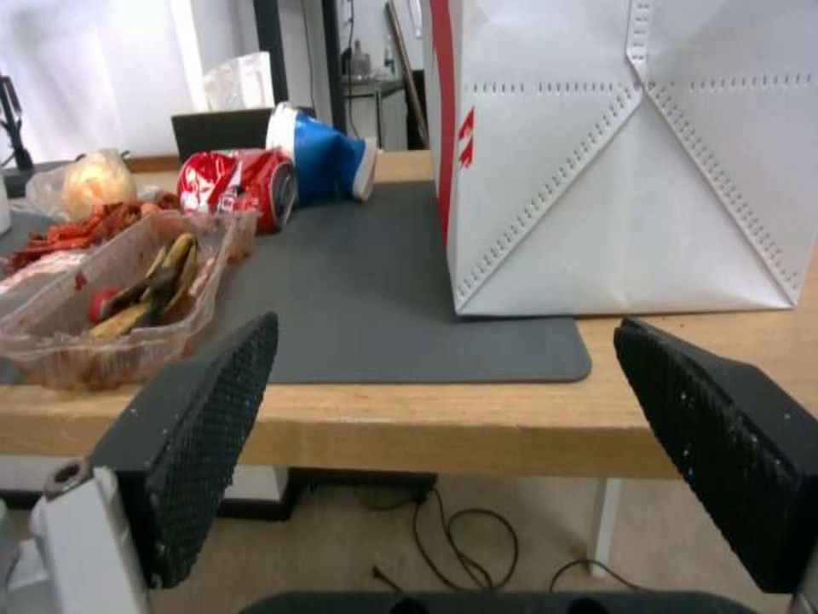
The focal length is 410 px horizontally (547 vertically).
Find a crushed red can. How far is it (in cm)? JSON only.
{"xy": [243, 180], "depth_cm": 41.3}
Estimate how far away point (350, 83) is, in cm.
178.5
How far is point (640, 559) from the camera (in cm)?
98.0
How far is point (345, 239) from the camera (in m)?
0.378
